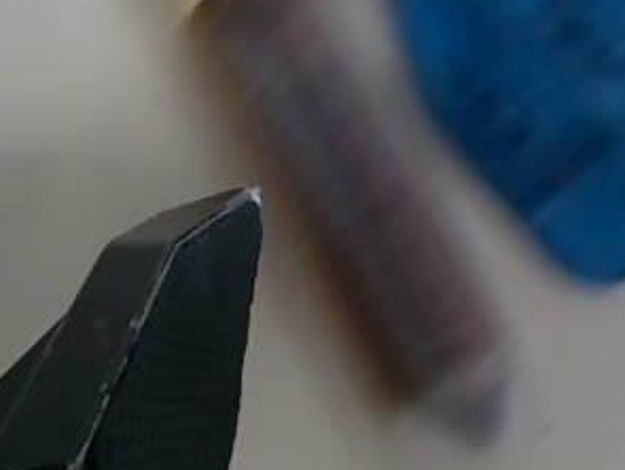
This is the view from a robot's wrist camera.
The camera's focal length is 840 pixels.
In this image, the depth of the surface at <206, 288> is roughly 8.5 cm.
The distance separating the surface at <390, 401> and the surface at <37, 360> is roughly 11.9 cm.
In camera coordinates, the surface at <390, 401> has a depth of 18.0 cm.
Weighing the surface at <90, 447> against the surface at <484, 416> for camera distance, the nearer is the surface at <90, 447>.
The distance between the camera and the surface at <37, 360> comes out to 7.0 cm.
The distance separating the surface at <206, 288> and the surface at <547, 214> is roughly 13.4 cm.
